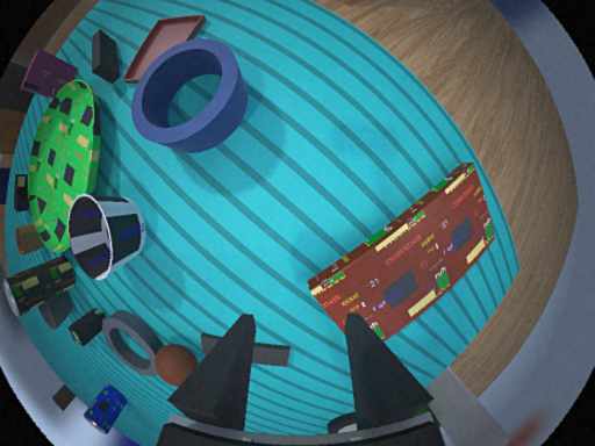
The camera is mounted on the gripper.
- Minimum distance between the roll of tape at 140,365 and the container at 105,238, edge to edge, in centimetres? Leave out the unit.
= 8
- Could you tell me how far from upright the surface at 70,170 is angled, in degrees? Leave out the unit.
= 90
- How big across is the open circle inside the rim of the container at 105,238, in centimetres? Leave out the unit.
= 8
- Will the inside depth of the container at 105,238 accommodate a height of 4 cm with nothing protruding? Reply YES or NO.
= YES
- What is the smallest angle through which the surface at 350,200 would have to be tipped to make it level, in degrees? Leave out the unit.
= 0
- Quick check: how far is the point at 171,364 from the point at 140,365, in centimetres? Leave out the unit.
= 12
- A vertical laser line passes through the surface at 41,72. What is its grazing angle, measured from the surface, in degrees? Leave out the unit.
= 0
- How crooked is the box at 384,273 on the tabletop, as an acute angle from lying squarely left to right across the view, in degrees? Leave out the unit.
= 34
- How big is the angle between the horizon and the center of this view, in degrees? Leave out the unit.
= 81
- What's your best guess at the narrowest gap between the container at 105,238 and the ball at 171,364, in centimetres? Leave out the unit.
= 11
